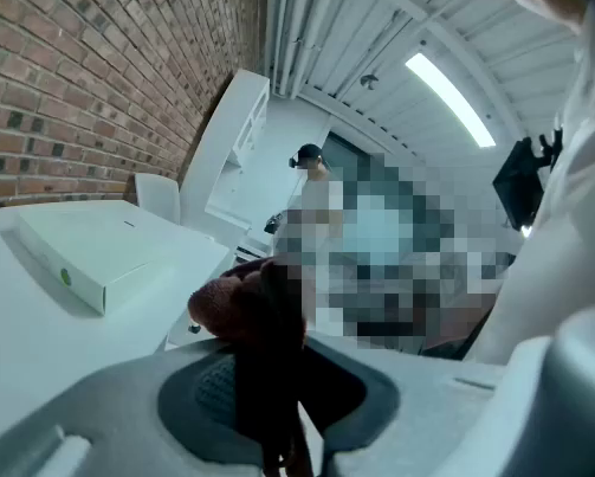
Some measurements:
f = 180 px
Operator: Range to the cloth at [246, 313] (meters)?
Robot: 0.091 m.
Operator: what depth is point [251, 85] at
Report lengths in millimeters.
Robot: 1105 mm.
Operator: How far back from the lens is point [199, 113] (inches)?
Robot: 39.9 in.
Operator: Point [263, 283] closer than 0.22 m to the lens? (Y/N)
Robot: Y.
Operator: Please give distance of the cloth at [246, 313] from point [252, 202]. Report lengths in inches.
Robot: 97.3 in.
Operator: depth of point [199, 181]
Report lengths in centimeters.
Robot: 116.3 cm.
